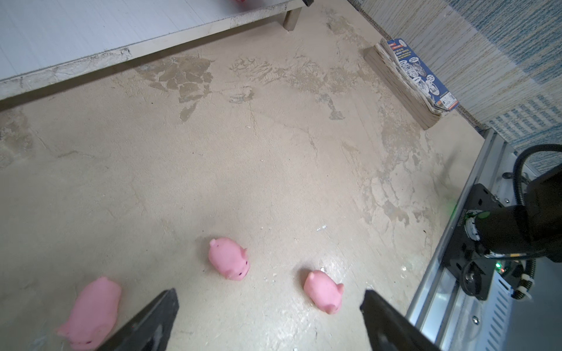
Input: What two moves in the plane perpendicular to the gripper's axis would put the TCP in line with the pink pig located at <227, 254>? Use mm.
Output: Left: 41 mm; down: 71 mm.
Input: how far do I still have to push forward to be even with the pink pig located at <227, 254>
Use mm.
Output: 80 mm.
